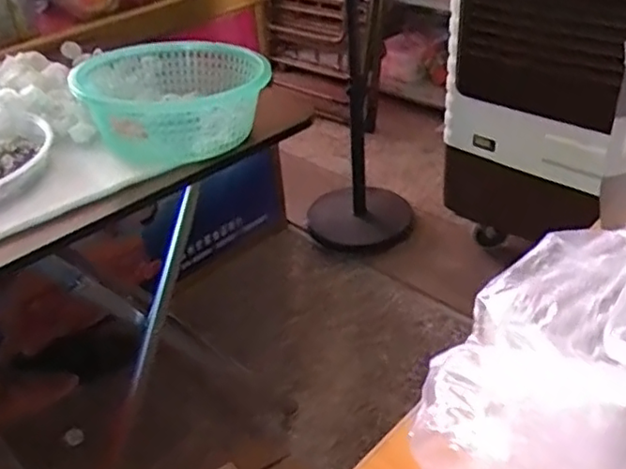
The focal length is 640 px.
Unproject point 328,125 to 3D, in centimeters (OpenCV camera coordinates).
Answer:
(5.5, -37.4, 220.1)

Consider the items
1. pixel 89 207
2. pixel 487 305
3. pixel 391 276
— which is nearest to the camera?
pixel 487 305

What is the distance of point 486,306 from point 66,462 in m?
1.057

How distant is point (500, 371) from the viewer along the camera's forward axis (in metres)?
0.316

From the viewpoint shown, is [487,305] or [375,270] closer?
[487,305]

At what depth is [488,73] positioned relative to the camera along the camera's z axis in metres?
1.392

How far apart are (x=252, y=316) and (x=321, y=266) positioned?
0.777 feet

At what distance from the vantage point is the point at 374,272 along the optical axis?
164.6 cm

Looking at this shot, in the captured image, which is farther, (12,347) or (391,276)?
(391,276)

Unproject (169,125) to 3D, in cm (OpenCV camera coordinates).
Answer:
(-16.5, -12.5, 73.8)

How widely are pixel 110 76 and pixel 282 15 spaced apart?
1.553 meters

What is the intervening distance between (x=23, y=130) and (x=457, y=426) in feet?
2.354

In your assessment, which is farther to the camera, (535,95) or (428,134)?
(428,134)

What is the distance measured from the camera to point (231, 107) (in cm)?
78.0

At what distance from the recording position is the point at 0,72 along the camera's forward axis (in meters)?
0.917

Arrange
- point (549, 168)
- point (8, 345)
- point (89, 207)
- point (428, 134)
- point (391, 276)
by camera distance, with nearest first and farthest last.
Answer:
point (89, 207), point (8, 345), point (549, 168), point (391, 276), point (428, 134)

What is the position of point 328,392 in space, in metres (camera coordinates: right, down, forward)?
(0.033, 0.345, 1.405)

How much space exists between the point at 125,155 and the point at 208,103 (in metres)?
0.115

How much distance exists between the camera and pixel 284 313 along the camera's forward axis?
1.569 metres

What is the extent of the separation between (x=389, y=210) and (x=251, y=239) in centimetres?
38.8

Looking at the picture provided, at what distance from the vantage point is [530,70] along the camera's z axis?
1.376 m

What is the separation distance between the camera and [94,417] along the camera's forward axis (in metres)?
1.369

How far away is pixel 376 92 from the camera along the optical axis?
2.283 m
